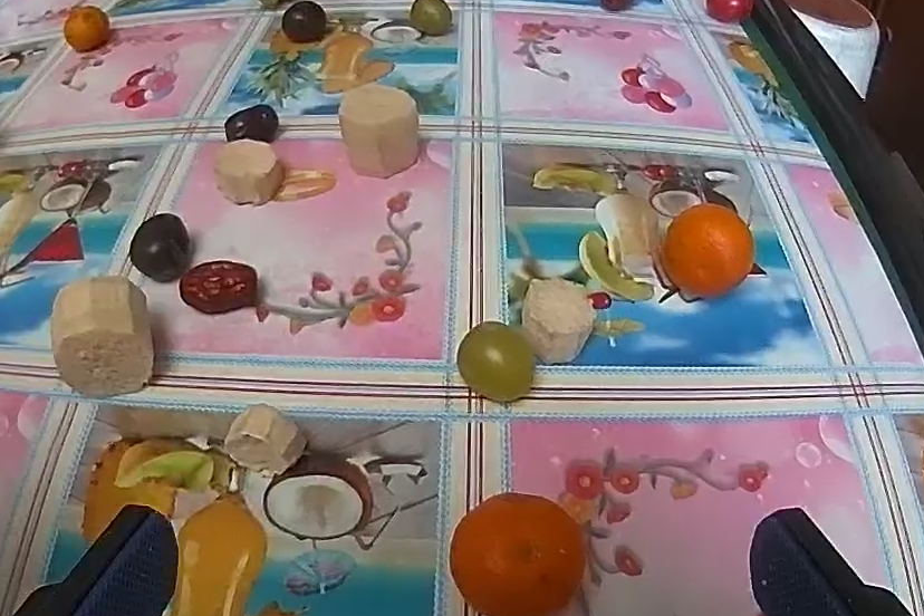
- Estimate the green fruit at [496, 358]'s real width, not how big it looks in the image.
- 2.5 cm, roughly.
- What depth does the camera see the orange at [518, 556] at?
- Close to 16.2 cm.
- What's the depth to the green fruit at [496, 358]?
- About 21.4 cm.
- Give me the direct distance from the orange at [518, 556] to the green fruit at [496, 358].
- ~6.9 cm
